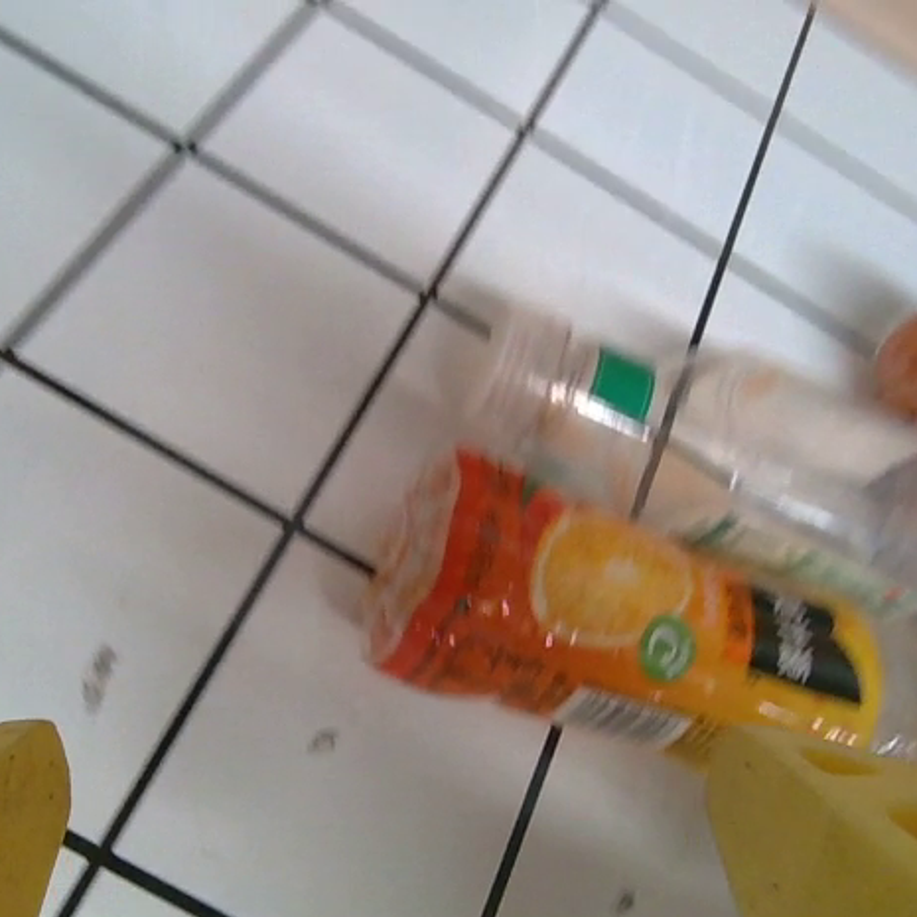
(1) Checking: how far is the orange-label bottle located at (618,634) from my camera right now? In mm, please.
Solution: 185 millimeters
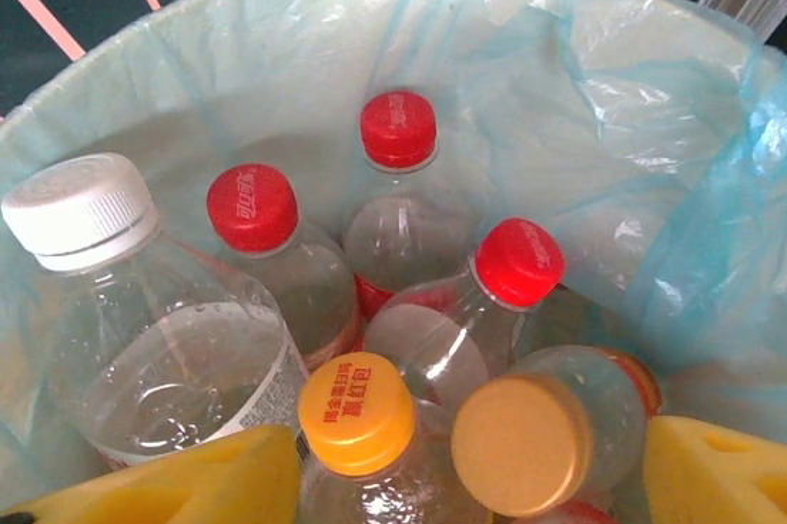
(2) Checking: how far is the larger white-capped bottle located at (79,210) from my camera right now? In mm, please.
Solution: 138 millimeters
